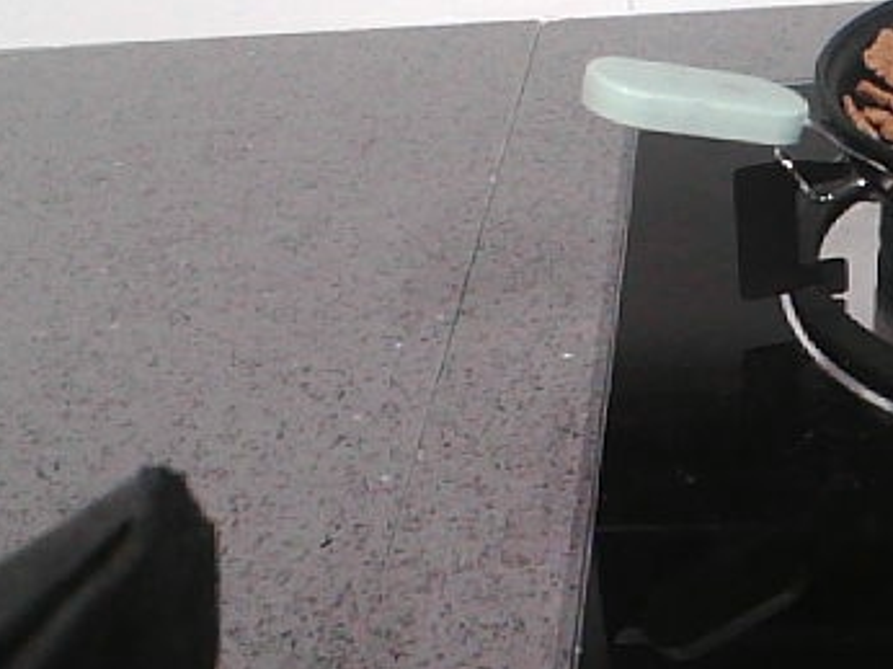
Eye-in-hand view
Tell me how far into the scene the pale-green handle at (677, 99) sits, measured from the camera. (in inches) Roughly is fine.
The depth is 13 in.
